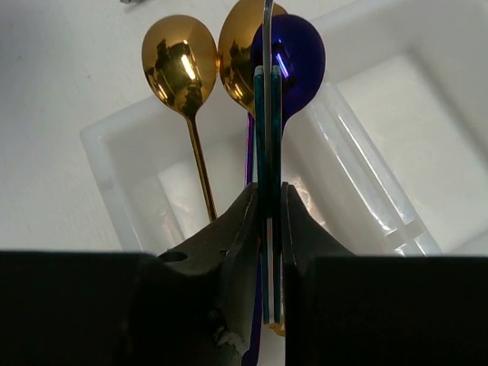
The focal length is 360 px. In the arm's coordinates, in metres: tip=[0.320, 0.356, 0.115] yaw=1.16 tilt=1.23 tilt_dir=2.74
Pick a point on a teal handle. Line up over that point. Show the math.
Teal handle: pixel (276, 139)
Spot straight below the gripper: (271, 193)
Gap right in the picture: about 0.003 m
Gap up in the picture: about 0.012 m
Picture right, in the arm's axes = (cos(yaw), sin(yaw)) = (cos(1.16), sin(1.16)) = (0.399, 0.917)
Picture up, in the arm's axes = (-sin(yaw), cos(yaw)) = (-0.917, 0.399)
Move = gap right * picture right + gap up * picture up = 0.003 * (0.399, 0.917) + 0.012 * (-0.917, 0.399) = (-0.010, 0.008) m
Target = tip + move = (0.320, 0.356) + (-0.010, 0.008) = (0.310, 0.364) m
Length of the move = sqrt((-0.010)^2 + 0.008^2) = 0.013 m
Lined up to begin with (within 0.02 m)? 0.013 < 0.02, so yes
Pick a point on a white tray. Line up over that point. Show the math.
White tray: pixel (359, 176)
Spot straight below the gripper: (271, 193)
Gap right in the picture: about 0.042 m
Gap up in the picture: about 0.014 m
Picture right, in the arm's axes = (cos(yaw), sin(yaw)) = (cos(1.16), sin(1.16)) = (0.399, 0.917)
Picture up, in the arm's axes = (-sin(yaw), cos(yaw)) = (-0.917, 0.399)
Move = gap right * picture right + gap up * picture up = 0.042 * (0.399, 0.917) + 0.014 * (-0.917, 0.399) = (0.004, 0.044) m
Target = tip + move = (0.320, 0.356) + (0.004, 0.044) = (0.324, 0.400) m
Length of the move = sqrt(0.004^2 + 0.044^2) = 0.044 m
Lined up to begin with (within 0.02 m)? 0.044 >= 0.02, so no
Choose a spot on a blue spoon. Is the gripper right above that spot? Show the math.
Blue spoon: pixel (300, 58)
Spot straight below the gripper: (271, 193)
Gap right in the picture: about 0.013 m
Gap up in the picture: about 0.071 m
Picture right, in the arm's axes = (cos(yaw), sin(yaw)) = (cos(1.16), sin(1.16)) = (0.399, 0.917)
Picture up, in the arm's axes = (-sin(yaw), cos(yaw)) = (-0.917, 0.399)
Move = gap right * picture right + gap up * picture up = 0.013 * (0.399, 0.917) + 0.071 * (-0.917, 0.399) = (-0.060, 0.040) m
Target = tip + move = (0.320, 0.356) + (-0.060, 0.040) = (0.260, 0.396) m
Length of the move = sqrt((-0.060)^2 + 0.040^2) = 0.072 m
Lined up (within 0.02 m)? 0.072 >= 0.02, so no
